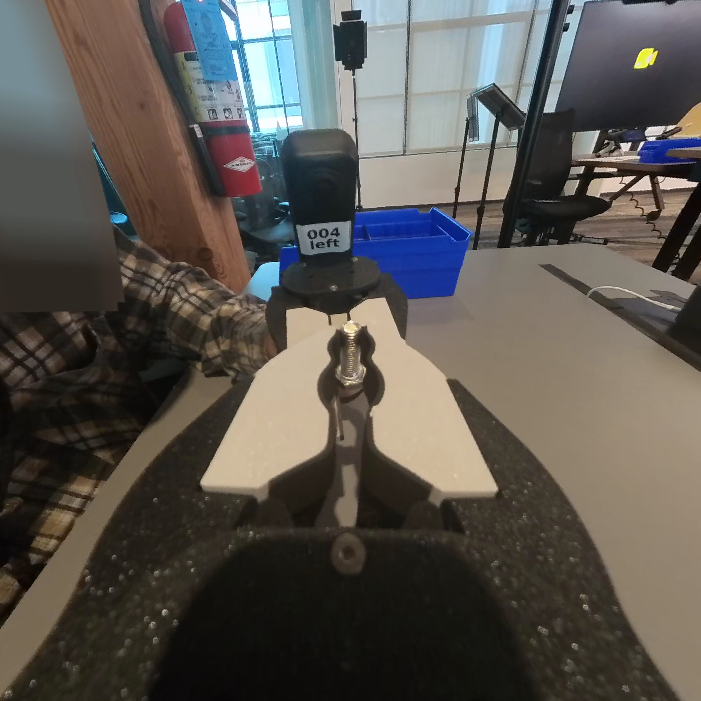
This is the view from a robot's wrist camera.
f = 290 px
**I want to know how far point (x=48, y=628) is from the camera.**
174 mm.

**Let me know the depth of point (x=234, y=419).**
79 mm.

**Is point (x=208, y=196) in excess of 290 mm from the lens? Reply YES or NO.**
YES.

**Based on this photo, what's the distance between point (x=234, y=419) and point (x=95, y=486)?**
283 mm.

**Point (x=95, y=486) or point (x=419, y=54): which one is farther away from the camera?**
Point (x=419, y=54).

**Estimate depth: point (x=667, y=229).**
3193 mm.

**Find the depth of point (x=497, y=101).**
1524 mm.

